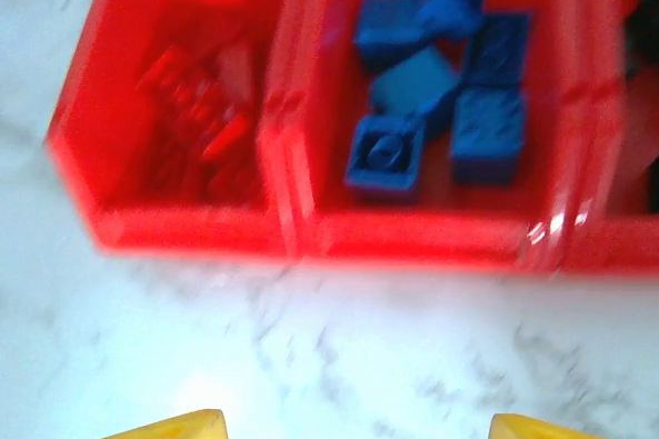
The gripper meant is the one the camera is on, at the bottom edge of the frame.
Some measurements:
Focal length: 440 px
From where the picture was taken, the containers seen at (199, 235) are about 227 millimetres away.
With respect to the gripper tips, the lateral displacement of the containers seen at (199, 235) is 83 millimetres to the left.
